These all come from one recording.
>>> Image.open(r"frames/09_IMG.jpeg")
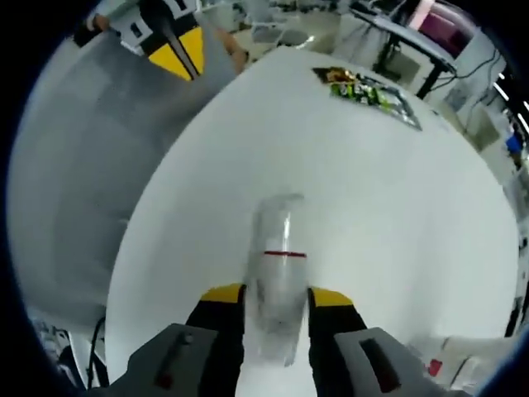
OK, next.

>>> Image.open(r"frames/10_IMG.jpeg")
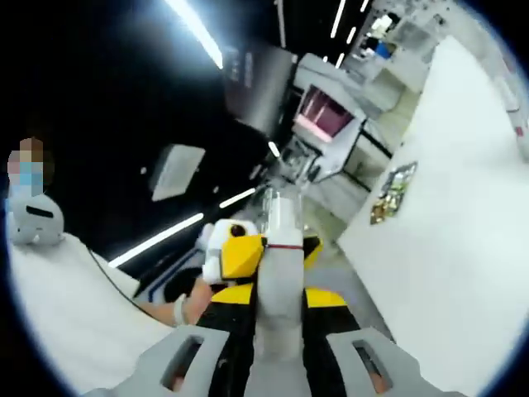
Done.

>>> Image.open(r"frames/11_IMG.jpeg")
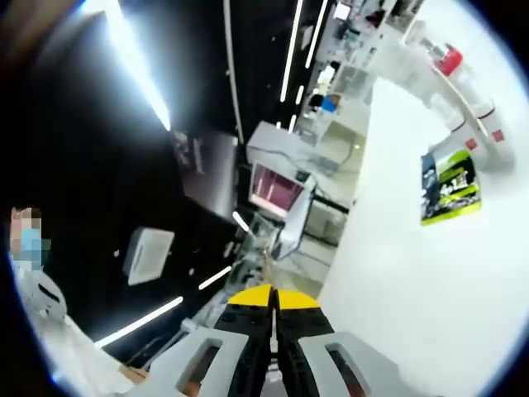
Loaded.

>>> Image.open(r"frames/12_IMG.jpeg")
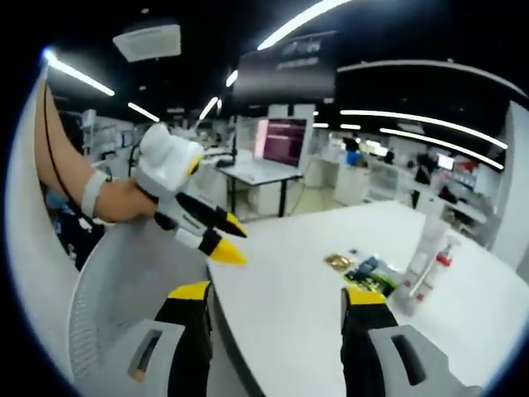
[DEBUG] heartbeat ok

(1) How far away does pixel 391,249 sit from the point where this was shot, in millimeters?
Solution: 460 mm
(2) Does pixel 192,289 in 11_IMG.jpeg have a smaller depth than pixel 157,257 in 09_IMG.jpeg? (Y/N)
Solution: N
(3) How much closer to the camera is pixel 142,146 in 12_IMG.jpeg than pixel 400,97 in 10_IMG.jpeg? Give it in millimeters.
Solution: 1986 mm
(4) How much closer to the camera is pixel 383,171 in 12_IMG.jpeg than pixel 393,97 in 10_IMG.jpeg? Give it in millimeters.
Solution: 498 mm
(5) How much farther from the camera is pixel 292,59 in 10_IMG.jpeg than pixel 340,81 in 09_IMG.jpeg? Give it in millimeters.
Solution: 193 mm
